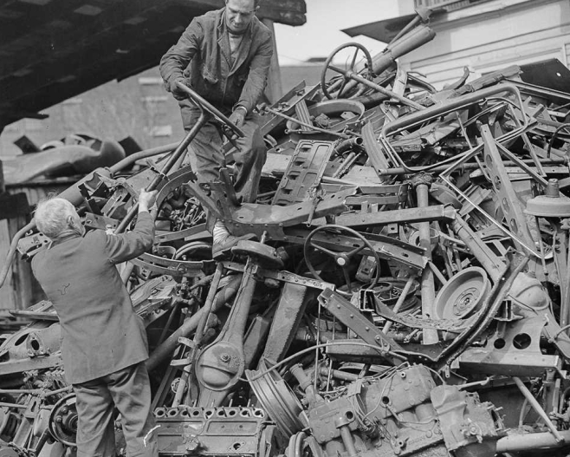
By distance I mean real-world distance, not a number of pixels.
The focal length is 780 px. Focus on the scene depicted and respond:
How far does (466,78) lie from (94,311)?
467cm

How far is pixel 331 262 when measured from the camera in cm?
551

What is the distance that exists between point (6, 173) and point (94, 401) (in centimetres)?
1210

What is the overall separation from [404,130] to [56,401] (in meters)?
3.49

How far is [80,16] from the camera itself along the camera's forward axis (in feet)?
30.7

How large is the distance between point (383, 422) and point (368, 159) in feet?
8.81

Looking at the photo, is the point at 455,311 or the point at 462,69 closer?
the point at 455,311

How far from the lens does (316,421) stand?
4270 millimetres

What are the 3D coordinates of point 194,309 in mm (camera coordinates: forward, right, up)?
(5593, -649, -577)

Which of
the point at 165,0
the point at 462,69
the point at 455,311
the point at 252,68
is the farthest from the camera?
the point at 462,69

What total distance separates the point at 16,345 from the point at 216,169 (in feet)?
7.06

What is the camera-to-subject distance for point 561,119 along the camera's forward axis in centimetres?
754

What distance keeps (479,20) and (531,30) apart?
29.9 inches

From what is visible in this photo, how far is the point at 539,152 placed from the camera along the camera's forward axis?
259 inches

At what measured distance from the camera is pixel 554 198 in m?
5.59

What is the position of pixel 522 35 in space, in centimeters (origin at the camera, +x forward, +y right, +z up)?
(1077, 323, 262)

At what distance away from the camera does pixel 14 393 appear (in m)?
5.58

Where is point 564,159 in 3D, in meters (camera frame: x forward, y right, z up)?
(6.38, 2.25, 0.56)

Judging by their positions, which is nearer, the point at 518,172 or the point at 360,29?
the point at 518,172

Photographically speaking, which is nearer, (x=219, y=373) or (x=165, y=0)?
(x=219, y=373)

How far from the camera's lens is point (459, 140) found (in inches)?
253

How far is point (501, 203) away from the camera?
567 centimetres

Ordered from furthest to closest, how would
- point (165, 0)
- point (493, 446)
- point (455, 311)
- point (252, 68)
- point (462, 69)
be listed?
point (462, 69) → point (165, 0) → point (252, 68) → point (455, 311) → point (493, 446)
